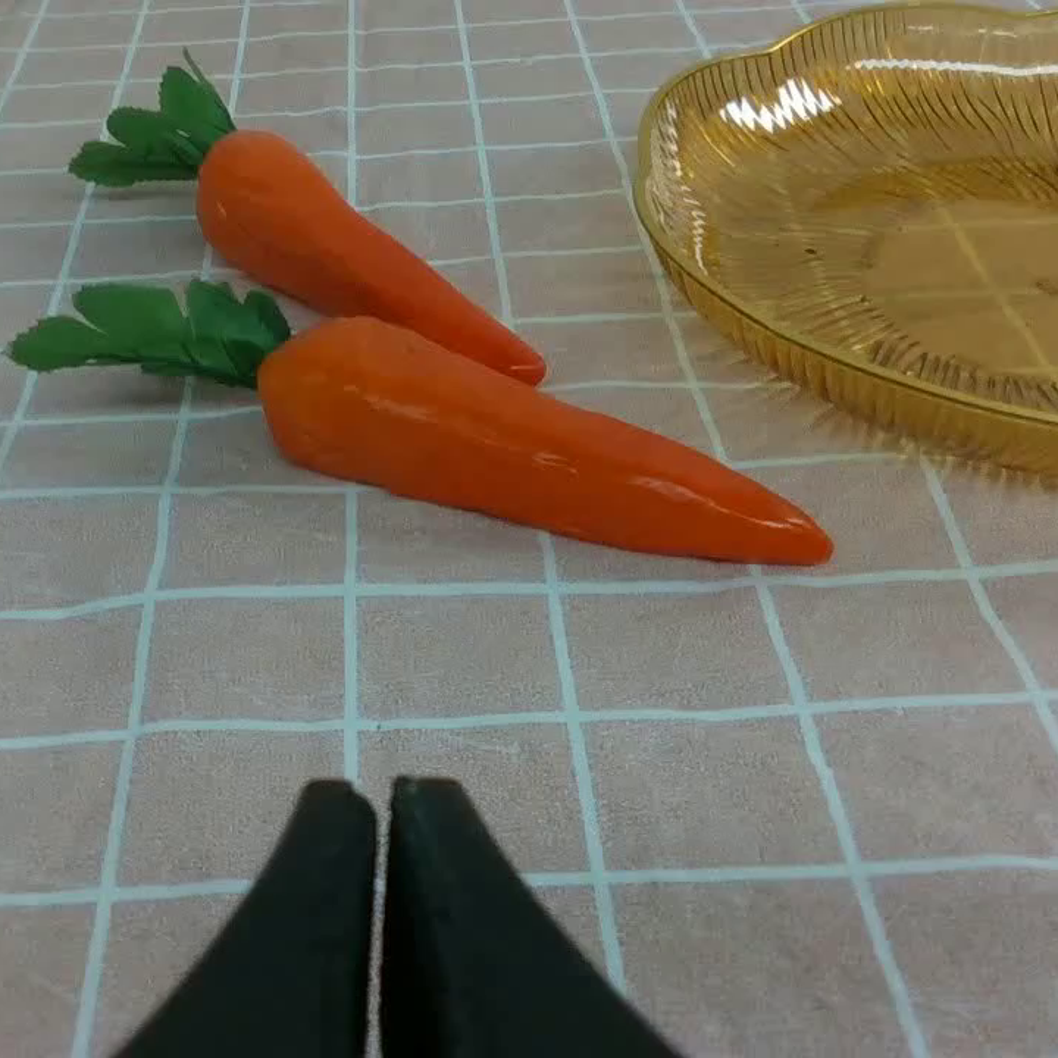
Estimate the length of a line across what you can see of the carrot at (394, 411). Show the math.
Physical span ≈ 20.7 cm
Endpoints: (74, 305), (828, 556)
Span in the image = √((828 - 74)² + (556 - 305)²) = 795 px
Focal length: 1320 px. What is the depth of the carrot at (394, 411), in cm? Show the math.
Distance = focal length · physical span / span in the image = 1320 · 20.7 / 795 = 34.4 cm
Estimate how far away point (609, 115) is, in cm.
51.0
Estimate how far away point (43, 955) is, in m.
0.251
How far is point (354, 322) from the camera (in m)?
0.344
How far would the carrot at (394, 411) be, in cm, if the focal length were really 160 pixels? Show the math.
Distance = focal length · physical span / span in the image = 160 · 20.7 / 795 = 4.2 cm
